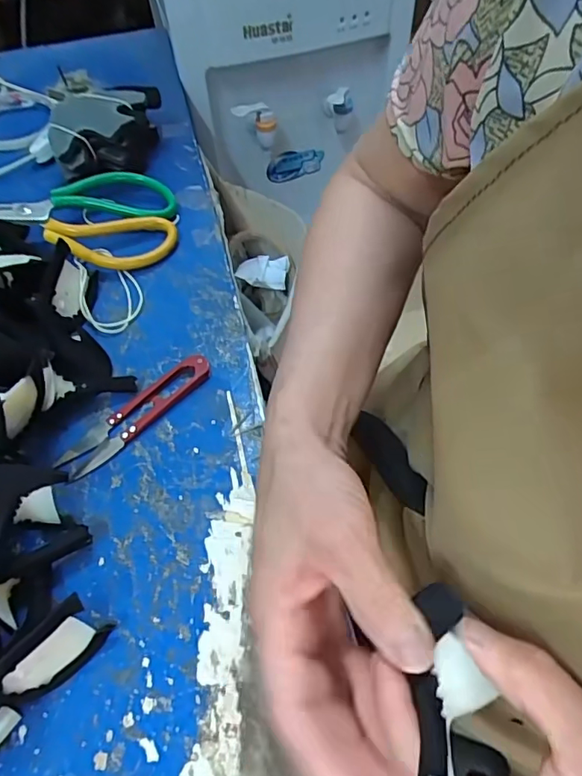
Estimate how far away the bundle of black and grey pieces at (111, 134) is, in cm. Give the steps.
Edge pixels: (48, 133), (158, 134)
Real span: about 10.1 cm
Span in the image = sqrt((158 - 48)^2 + (134 - 133)^2) = 110 px
Focal length: about 520 px
Depth = focal length * real span / span in the image = 520 * 10.1 / 110 = 47.7 cm
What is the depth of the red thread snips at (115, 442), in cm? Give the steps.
Edge pixels: (68, 480), (208, 362)
Real span: about 12.3 cm
Span in the image = sqrt((208 - 68)^2 + (480 - 362)^2) = 183 px
Depth = focal length * real span / span in the image = 520 * 12.3 / 183 = 35.0 cm
